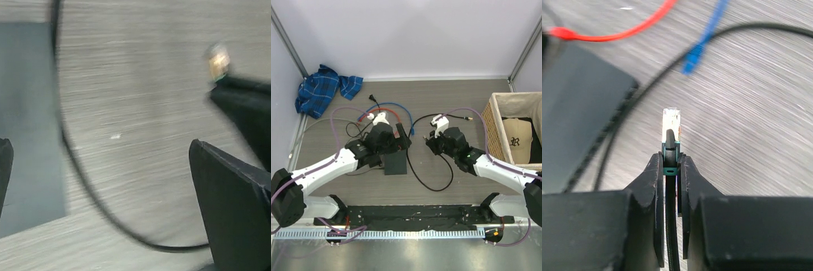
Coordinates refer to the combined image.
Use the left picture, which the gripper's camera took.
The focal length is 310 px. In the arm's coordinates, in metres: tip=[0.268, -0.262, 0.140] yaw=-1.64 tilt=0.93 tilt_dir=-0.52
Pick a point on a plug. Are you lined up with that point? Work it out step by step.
Plug: at (219, 64)
Going straight down, the gripper lands at: (36, 127)
Offset right in the image ≈ 0.097 m
Offset up in the image ≈ 0.046 m
Image right, in the arm's axes = (cos(yaw), sin(yaw)) = (cos(-1.64), sin(-1.64)) = (-0.069, -0.998)
Image up, in the arm's axes = (-sin(yaw), cos(yaw)) = (0.998, -0.069)
Move = offset right × image right + offset up × image up = 0.097 × (-0.069, -0.998) + 0.046 × (0.998, -0.069) = (0.039, -0.100) m
New position = tip + move = (0.268, -0.262) + (0.039, -0.100) = (0.307, -0.362) m
Length of the move = √(0.039² + (-0.100)²) = 0.107 m
Lined up (within 0.02 m)? 0.107 ≥ 0.02, so no
